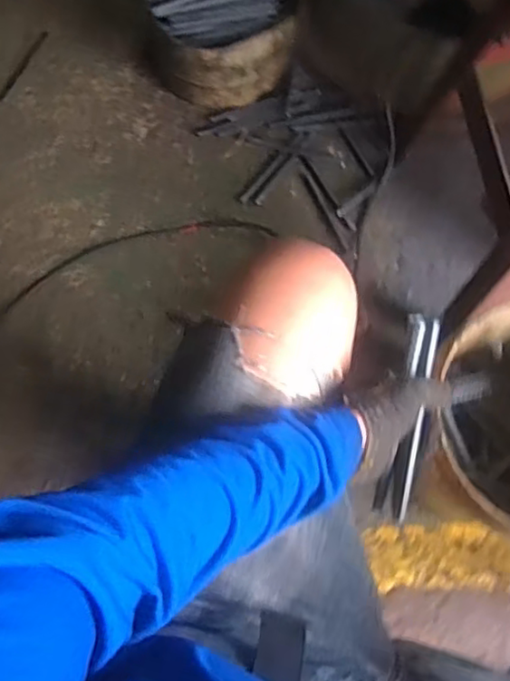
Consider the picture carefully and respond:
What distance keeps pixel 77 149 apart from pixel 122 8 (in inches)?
25.68

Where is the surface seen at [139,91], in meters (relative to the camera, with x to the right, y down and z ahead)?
(-0.228, -0.493, 1.213)

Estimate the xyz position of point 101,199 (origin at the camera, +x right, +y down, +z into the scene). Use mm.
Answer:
(-295, -268, 1172)

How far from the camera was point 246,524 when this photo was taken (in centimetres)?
42.5

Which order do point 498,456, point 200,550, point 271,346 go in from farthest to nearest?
point 498,456
point 271,346
point 200,550

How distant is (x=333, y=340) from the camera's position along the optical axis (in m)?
0.551

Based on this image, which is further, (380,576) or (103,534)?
(380,576)

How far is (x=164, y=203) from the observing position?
1.173 meters

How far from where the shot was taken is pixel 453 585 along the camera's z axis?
39.69 inches

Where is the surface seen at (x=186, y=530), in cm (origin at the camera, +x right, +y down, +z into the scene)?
(-4.2, 11.5, 38.3)

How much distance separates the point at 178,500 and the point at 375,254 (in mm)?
835

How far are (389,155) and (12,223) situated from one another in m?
0.714

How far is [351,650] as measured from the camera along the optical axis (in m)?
0.488

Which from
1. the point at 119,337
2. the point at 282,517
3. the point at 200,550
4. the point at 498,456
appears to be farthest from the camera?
the point at 119,337

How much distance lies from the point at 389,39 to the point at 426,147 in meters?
0.195

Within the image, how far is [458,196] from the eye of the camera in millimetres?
1167

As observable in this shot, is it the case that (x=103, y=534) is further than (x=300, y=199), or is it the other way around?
(x=300, y=199)

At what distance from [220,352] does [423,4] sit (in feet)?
2.677

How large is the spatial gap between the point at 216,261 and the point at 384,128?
1.297 feet

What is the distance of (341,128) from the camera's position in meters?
1.173

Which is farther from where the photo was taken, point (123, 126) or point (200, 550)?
point (123, 126)

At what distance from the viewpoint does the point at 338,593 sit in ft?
1.695

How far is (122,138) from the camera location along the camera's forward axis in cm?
120.2
